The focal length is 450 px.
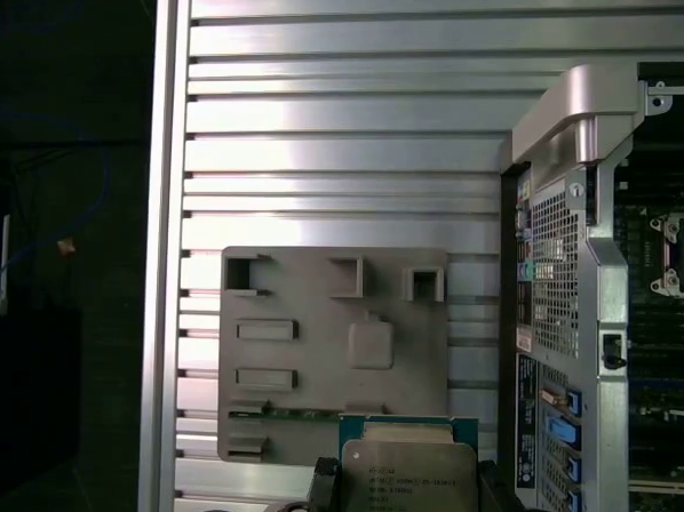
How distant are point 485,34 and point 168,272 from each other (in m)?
0.389

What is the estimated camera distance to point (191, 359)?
0.445 metres

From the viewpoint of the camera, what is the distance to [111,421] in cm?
127.9

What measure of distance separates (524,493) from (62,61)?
5.310 ft

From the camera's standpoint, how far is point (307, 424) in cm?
42.3

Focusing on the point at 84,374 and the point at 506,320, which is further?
the point at 84,374

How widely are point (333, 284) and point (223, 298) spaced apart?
0.108 meters

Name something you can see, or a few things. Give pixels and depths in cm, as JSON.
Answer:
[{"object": "grey fixture", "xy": [336, 340], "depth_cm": 42.7}]

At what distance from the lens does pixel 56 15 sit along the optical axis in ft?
4.544

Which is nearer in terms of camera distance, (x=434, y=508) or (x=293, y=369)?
(x=434, y=508)

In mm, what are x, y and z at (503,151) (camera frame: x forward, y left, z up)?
(408, -146, 94)

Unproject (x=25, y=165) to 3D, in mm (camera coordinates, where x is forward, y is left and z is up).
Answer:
(1311, 923, 265)

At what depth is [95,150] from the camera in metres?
1.338

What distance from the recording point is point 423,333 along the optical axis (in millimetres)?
422

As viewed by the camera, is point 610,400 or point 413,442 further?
point 610,400

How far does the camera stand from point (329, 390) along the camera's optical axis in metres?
0.424

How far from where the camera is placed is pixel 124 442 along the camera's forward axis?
127.1 cm

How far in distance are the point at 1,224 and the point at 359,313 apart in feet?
3.641
